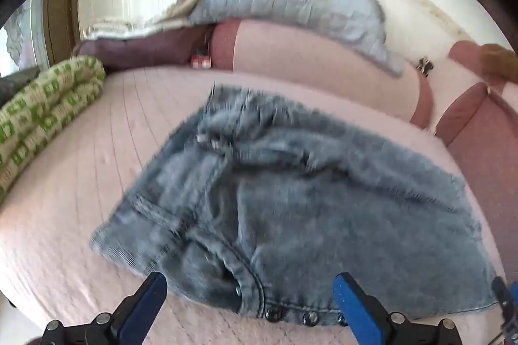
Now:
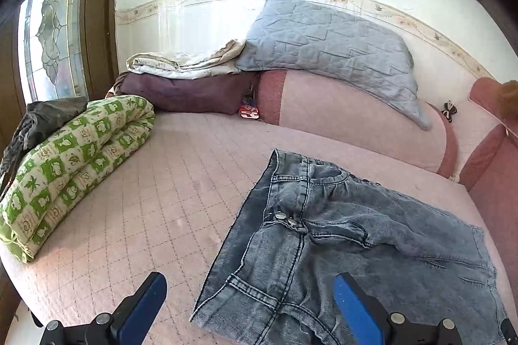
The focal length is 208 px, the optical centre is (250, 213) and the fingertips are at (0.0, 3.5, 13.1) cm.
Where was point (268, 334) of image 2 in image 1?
[162, 261]
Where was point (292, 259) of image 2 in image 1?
[206, 178]
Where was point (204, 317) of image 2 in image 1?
[101, 242]
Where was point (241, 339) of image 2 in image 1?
[133, 266]
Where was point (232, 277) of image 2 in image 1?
[136, 198]
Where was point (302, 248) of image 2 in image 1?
[219, 166]
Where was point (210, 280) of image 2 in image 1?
[121, 206]
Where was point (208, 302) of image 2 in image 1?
[108, 226]
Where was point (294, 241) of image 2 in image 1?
[213, 160]
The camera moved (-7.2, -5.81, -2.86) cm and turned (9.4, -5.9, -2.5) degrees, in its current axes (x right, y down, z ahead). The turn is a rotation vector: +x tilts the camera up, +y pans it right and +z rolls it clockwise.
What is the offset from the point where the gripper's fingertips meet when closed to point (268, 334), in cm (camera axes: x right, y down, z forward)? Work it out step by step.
In image 1: (162, 261)
Lens distortion: too large to triangulate
Estimated depth ≈ 17.7 cm
Right of the camera ≈ 1.8 cm
Down from the camera ≈ 11.8 cm
From the fingertips = (right, down, depth) - fingertips = (1.8, 11.8, 17.7) - (0.0, 3.5, 13.1) = (1.8, 8.3, 4.6) cm
Would closing now pinch that exact spot? no
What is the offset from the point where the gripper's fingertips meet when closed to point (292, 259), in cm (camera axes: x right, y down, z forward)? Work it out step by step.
In image 1: (206, 178)
Lens distortion: small
Without the rotation = (206, 178) rotated by (-9.4, 5.9, 2.5) degrees = (229, 211)
Disparity in x = 229 - 292 = -63 px
Pixels from centre = 229 - 250 = -21 px
Depth = (focal length · move right - pixels from centre · move ahead) / disparity = (208 · (-7.2) - (-21) · (-2.86)) / (-63) = (-1497.6 - 60.06) / (-63) = -1557.66 / (-63) = 24.7 cm
Right of the camera ≈ 5.2 cm
Down from the camera ≈ 5.6 cm
From the fingertips = (right, down, depth) - fingertips = (5.2, 5.6, 24.7) - (0.0, 3.5, 13.1) = (5.2, 2.1, 11.6) cm
Would closing now pinch that exact spot? no
